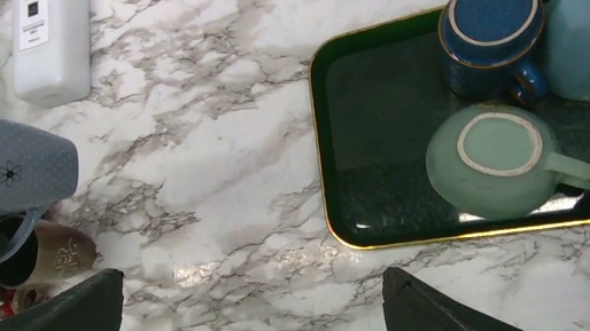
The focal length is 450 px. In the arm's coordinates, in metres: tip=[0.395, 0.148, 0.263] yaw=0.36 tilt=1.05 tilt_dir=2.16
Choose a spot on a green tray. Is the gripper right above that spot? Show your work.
Green tray: at (382, 97)
Spot straight below the gripper: (372, 281)
Error right in the image ≈ 0.017 m
Error up in the image ≈ 0.155 m
Image right, in the arm's axes = (cos(yaw), sin(yaw)) = (cos(0.36), sin(0.36)) = (0.936, 0.352)
Image up, in the arm's axes = (-sin(yaw), cos(yaw)) = (-0.352, 0.936)
Move = error right × image right + error up × image up = 0.017 × (0.936, 0.352) + 0.155 × (-0.352, 0.936) = (-0.039, 0.151) m
New position = tip + move = (0.395, 0.148) + (-0.039, 0.151) = (0.356, 0.299) m
Distance to move = √((-0.039)² + 0.151²) = 0.156 m
Lined up (within 0.02 m)? 0.156 ≥ 0.02, so no
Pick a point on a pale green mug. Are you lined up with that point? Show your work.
Pale green mug: at (497, 164)
Spot straight below the gripper: (372, 281)
Error right in the image ≈ 0.094 m
Error up in the image ≈ 0.075 m
Image right, in the arm's axes = (cos(yaw), sin(yaw)) = (cos(0.36), sin(0.36)) = (0.936, 0.352)
Image up, in the arm's axes = (-sin(yaw), cos(yaw)) = (-0.352, 0.936)
Move = error right × image right + error up × image up = 0.094 × (0.936, 0.352) + 0.075 × (-0.352, 0.936) = (0.062, 0.103) m
New position = tip + move = (0.395, 0.148) + (0.062, 0.103) = (0.457, 0.251) m
Distance to move = √(0.062² + 0.103²) = 0.120 m
Lined up (within 0.02 m)? 0.120 ≥ 0.02, so no
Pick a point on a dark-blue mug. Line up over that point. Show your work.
Dark-blue mug: at (491, 21)
Spot straight below the gripper: (372, 281)
Error right in the image ≈ 0.096 m
Error up in the image ≈ 0.161 m
Image right, in the arm's axes = (cos(yaw), sin(yaw)) = (cos(0.36), sin(0.36)) = (0.936, 0.352)
Image up, in the arm's axes = (-sin(yaw), cos(yaw)) = (-0.352, 0.936)
Move = error right × image right + error up × image up = 0.096 × (0.936, 0.352) + 0.161 × (-0.352, 0.936) = (0.033, 0.184) m
New position = tip + move = (0.395, 0.148) + (0.033, 0.184) = (0.428, 0.332) m
Distance to move = √(0.033² + 0.184²) = 0.187 m
Already lined up (within 0.02 m)? 0.187 ≥ 0.02, so no
